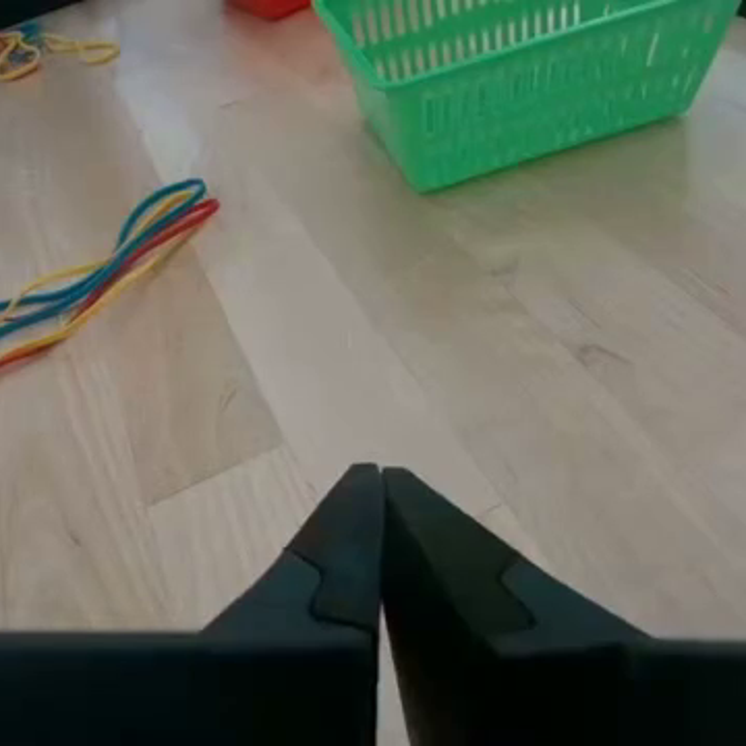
**Question:** Tell me the end-effector-frame translation to the green basket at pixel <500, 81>.
**Answer:** 5.5 cm right; 7.1 cm up; 17.6 cm forward

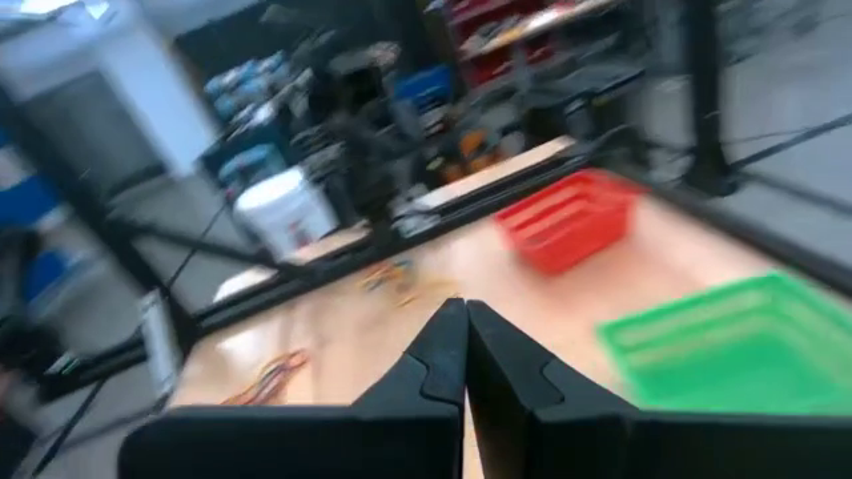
**Question:** Tell me the end-effector-frame translation to the green basket at pixel <740, 350>.
**Answer:** 24.7 cm right; 15.3 cm down; 20.4 cm forward

